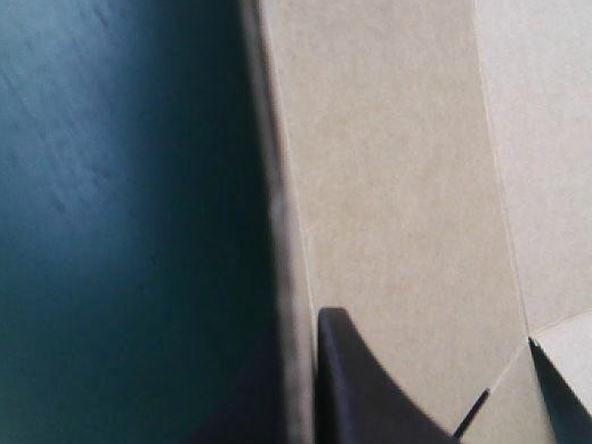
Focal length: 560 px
Of the spot at (337, 314) and the spot at (281, 382), the more distant from the viewpoint is the spot at (337, 314).
Seen from the camera, the spot at (268, 345) lies at a depth of 10.0 cm.
A string stretched from the spot at (337, 314) to the spot at (283, 426) would measure 3.7 cm.
The 3D distance between the spot at (243, 428) and the spot at (281, 382) comes to 1.3 cm.
The depth of the spot at (283, 426) is 7.6 cm.
The distance between the lens and the spot at (243, 428) is 7.6 cm.
The straight-line distance between the spot at (268, 345) and the spot at (262, 425) is 2.4 cm.
